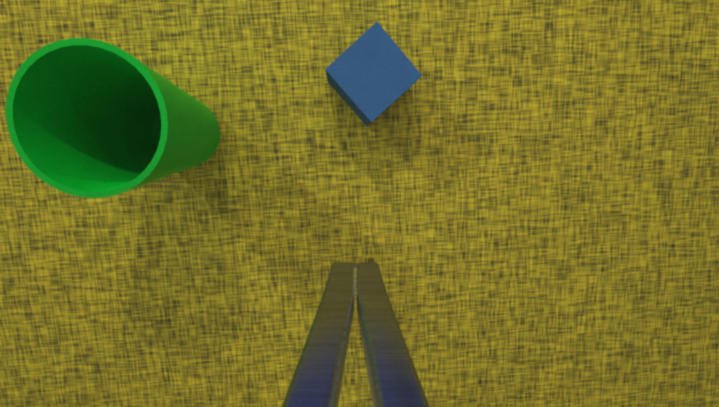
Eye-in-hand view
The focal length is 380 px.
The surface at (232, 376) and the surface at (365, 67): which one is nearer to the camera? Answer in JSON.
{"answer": "surface at (365, 67)"}
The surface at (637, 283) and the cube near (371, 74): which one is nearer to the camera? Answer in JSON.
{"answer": "cube near (371, 74)"}
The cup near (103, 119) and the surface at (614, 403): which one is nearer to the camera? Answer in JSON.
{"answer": "cup near (103, 119)"}
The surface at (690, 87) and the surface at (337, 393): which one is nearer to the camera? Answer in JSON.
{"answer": "surface at (337, 393)"}
